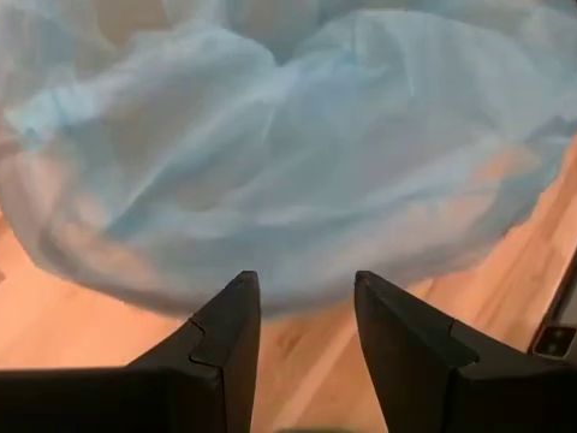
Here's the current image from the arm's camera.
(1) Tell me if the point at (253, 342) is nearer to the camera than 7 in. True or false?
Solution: True
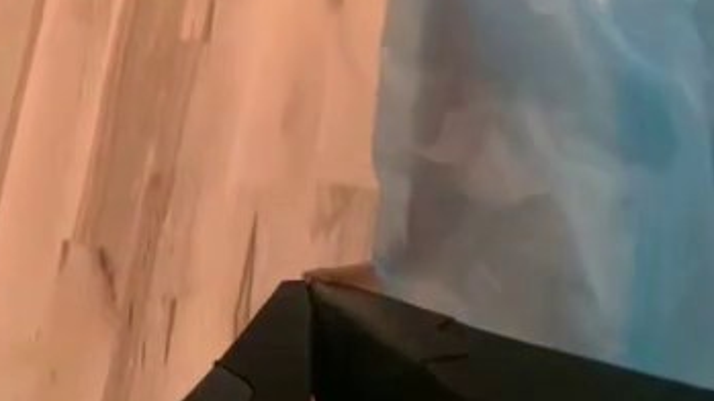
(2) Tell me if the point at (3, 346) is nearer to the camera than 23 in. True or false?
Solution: True
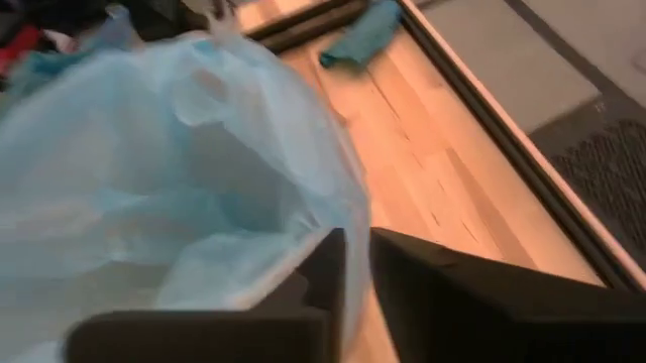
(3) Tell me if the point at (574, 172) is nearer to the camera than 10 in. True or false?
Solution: False
